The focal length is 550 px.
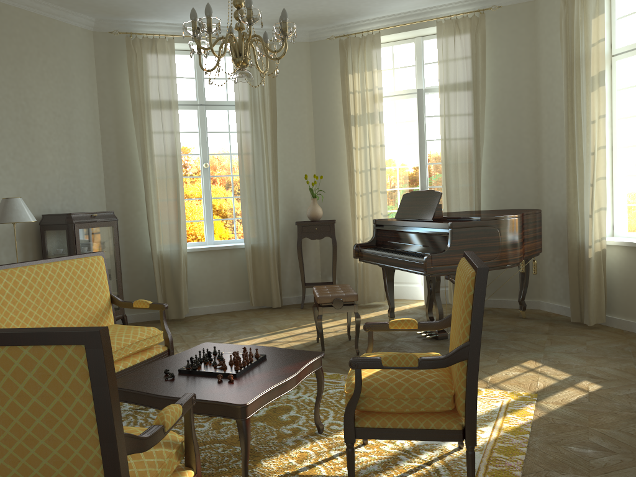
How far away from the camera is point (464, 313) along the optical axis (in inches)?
93.9

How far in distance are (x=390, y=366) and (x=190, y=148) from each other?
5498 millimetres

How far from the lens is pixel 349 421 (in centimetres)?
245

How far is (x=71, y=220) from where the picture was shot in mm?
5508

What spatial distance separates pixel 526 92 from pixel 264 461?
16.7 feet

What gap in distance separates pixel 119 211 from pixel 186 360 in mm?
3916

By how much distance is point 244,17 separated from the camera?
119 inches

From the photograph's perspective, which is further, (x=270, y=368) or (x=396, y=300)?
(x=396, y=300)

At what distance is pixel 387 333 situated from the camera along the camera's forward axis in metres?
5.64

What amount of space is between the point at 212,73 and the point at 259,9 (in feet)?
4.21

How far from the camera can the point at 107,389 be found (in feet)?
4.94

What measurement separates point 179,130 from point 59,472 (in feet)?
18.2

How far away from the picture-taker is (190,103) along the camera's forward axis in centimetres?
716

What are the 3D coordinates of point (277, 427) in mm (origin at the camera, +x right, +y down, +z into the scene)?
(-253, 1171, 3421)

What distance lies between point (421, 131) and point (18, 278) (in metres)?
4.85

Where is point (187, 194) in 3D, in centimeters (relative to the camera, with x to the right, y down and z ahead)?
(-171, -58, 723)

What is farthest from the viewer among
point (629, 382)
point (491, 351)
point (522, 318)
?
point (522, 318)

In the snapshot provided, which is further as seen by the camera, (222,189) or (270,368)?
(222,189)

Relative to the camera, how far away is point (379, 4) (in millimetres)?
6349

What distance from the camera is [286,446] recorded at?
314 cm

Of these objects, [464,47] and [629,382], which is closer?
[629,382]

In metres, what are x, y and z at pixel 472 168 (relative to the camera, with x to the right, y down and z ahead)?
(1.80, -0.81, 6.41)

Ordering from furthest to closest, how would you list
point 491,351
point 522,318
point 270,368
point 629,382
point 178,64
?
point 178,64 > point 522,318 > point 491,351 > point 629,382 > point 270,368
